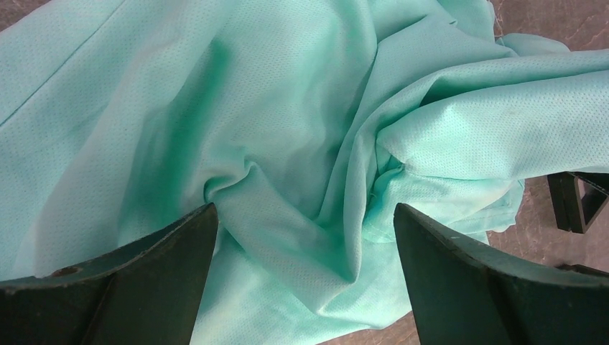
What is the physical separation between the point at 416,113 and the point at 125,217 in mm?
136

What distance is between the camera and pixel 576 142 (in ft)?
0.442

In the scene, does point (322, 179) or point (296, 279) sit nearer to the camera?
point (296, 279)

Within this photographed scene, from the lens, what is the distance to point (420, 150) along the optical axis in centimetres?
14.2

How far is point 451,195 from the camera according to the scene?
16.0cm

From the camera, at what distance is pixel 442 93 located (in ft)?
0.501

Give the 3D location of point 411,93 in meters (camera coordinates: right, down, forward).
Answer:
(0.049, -0.039, 0.149)

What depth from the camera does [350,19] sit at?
0.526 ft

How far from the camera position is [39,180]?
0.128 metres

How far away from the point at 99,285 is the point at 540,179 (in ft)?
1.201

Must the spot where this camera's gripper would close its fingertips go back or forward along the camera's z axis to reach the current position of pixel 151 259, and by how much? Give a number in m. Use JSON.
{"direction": "back", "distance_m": 0.063}

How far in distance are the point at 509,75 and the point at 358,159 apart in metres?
0.080

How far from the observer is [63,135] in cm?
12.9

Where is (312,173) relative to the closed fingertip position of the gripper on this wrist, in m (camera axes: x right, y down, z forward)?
(0.004, -0.018, 0.020)

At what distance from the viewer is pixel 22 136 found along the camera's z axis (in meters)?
0.124

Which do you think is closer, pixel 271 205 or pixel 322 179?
pixel 271 205

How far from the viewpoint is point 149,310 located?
85 millimetres

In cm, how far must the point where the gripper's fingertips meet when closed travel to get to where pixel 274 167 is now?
2.7

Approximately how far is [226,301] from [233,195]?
0.053 m

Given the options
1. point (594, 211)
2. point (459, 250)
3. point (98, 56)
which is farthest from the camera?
point (594, 211)

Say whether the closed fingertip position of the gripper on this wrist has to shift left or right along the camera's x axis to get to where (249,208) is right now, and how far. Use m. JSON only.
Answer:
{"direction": "left", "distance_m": 0.026}

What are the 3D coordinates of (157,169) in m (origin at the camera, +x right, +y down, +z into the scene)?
(-0.067, -0.001, 0.136)

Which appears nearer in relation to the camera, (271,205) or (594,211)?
(271,205)

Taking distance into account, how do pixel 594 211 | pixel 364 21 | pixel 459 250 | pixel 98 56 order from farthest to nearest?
pixel 594 211
pixel 364 21
pixel 98 56
pixel 459 250

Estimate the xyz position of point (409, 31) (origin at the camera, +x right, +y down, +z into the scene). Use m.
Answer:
(0.055, -0.078, 0.170)

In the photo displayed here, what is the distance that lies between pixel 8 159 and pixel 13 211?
2.1 cm
